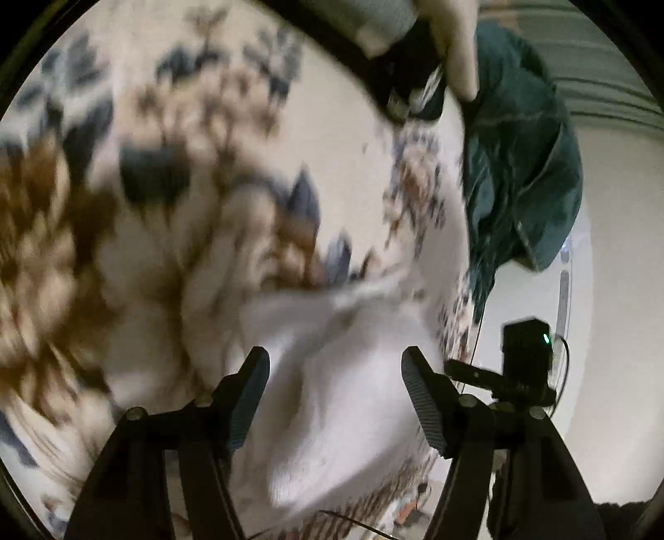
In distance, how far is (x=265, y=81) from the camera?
138 millimetres

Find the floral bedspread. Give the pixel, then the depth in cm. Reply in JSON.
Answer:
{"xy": [208, 166], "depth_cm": 12.4}

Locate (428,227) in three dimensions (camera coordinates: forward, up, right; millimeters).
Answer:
(354, 80, 141)

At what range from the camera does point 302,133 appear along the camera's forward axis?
17.1 cm

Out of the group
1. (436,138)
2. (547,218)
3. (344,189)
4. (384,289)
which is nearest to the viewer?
(344,189)

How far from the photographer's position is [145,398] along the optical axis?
0.11 m

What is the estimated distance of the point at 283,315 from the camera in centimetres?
17.4

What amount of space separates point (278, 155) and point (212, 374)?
0.497 feet

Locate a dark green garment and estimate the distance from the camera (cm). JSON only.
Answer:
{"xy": [523, 166], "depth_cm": 47.5}

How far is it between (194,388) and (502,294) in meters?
0.95

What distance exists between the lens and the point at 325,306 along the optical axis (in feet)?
0.67

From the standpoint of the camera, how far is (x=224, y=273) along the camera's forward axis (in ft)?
0.47

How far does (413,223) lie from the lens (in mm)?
317

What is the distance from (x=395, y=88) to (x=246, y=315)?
0.828ft

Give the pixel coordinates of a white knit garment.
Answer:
(345, 395)

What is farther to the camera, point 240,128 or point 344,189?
point 344,189

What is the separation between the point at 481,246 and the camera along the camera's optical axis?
0.53 metres

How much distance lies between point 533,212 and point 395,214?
1.784 feet

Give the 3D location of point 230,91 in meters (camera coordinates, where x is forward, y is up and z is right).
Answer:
(0.120, 0.123, -0.067)

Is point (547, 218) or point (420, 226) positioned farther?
point (547, 218)
